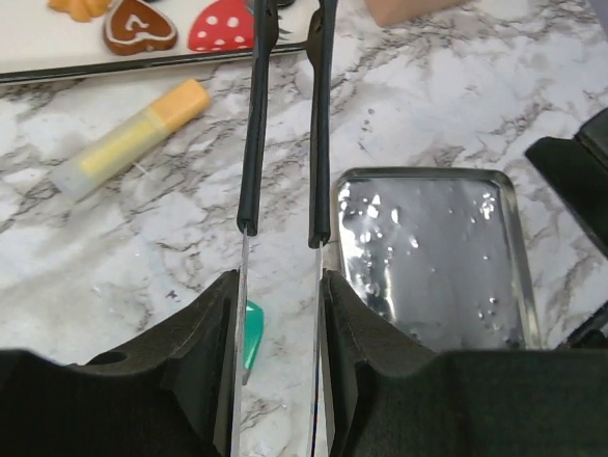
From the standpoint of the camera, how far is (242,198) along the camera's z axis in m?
0.128

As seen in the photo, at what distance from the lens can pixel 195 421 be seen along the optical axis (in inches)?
3.07

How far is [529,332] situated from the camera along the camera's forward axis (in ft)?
1.214

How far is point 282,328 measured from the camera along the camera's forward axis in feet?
0.968

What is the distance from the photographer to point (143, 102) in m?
0.290

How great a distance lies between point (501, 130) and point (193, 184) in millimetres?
309

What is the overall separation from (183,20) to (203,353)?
0.979 ft

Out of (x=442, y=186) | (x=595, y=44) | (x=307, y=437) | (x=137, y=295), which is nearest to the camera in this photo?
(x=137, y=295)

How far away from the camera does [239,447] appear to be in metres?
0.269

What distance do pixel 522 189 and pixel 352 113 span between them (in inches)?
7.63

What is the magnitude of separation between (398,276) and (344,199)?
7.7 centimetres

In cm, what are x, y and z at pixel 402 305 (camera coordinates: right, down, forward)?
(7.9, 6.3, 33.0)

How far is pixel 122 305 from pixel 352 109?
0.778ft

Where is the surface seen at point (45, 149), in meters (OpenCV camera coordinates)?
(-0.169, -0.052, 0.262)

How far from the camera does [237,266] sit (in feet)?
0.957

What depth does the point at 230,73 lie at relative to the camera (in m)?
0.317

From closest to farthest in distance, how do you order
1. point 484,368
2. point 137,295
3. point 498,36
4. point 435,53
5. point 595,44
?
1. point 484,368
2. point 137,295
3. point 435,53
4. point 498,36
5. point 595,44

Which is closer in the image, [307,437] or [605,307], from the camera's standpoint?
[307,437]

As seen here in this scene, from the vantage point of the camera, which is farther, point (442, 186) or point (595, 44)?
point (595, 44)

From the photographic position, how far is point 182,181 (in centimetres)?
28.9

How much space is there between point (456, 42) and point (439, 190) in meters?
0.164

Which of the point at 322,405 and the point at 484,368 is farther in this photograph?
the point at 322,405

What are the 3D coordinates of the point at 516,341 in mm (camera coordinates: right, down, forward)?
(191, 101, 365)
